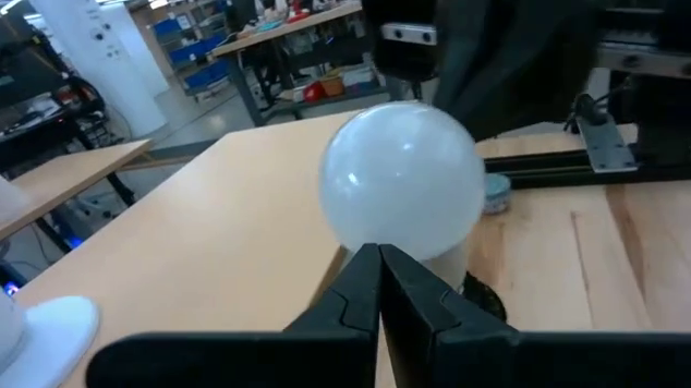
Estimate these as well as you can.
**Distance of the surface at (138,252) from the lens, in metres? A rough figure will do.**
0.7 metres.

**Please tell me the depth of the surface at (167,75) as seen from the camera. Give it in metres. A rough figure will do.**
It's 5.5 metres away.

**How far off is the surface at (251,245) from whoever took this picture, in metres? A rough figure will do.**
The depth is 0.6 metres.

